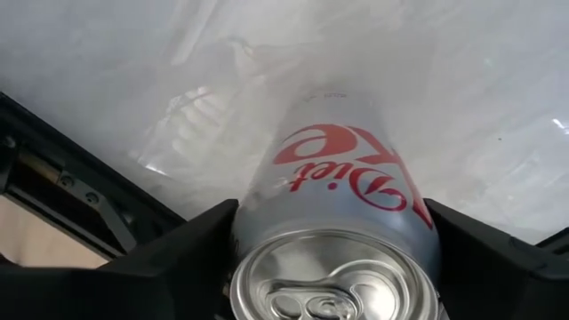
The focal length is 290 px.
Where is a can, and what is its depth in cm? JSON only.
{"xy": [342, 232], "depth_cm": 6.9}
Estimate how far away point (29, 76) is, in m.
0.20
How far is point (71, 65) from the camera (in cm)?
18.8
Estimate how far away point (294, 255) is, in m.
0.07
